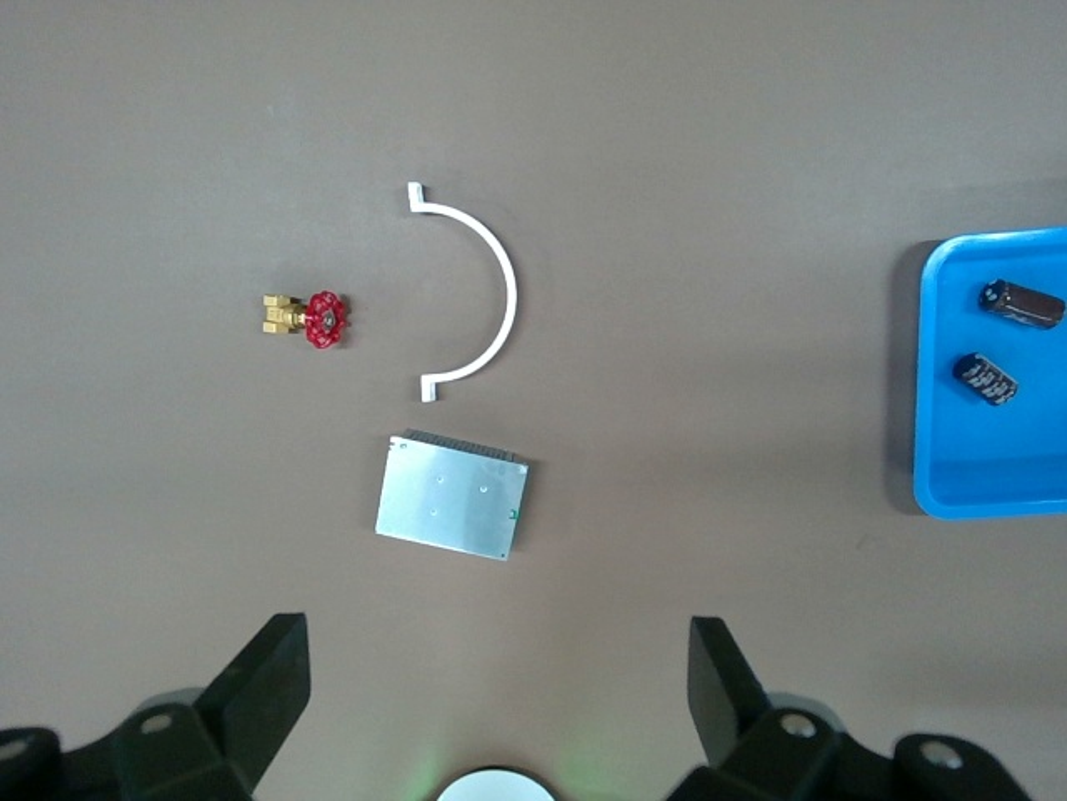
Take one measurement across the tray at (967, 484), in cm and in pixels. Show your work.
Real span ≈ 26.0 cm
Edges: (989, 234), (989, 516)
Span in pixels = 516 − 234 = 282 px
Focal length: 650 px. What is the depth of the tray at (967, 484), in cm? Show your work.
Depth = focal length × real span ÷ span in pixels = 650 × 26.0 ÷ 282 = 59.9 cm
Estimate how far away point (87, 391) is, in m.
0.637
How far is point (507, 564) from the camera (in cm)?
66.2
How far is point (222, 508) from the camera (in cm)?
65.8
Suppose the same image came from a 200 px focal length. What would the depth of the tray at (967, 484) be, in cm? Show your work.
Depth = focal length × real span ÷ span in pixels = 200 × 26.0 ÷ 282 = 18.4 cm
